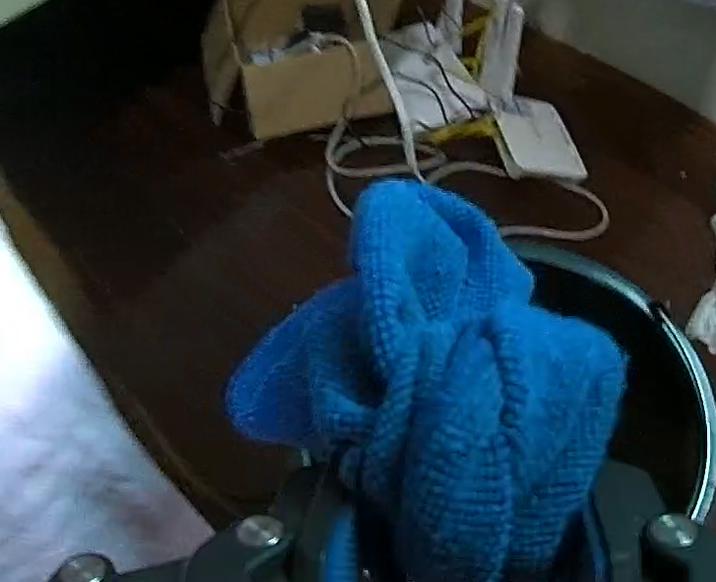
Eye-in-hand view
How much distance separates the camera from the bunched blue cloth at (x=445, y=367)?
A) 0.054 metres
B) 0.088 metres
B)
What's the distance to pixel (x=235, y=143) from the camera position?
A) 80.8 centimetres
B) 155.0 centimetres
A)
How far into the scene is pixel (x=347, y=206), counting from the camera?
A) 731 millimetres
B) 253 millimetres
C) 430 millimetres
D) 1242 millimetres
A)
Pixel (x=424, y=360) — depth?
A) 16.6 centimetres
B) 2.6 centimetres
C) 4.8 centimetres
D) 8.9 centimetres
D)
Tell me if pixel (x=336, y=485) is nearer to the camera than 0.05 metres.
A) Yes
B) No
B)
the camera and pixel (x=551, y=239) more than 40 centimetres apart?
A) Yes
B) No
A)
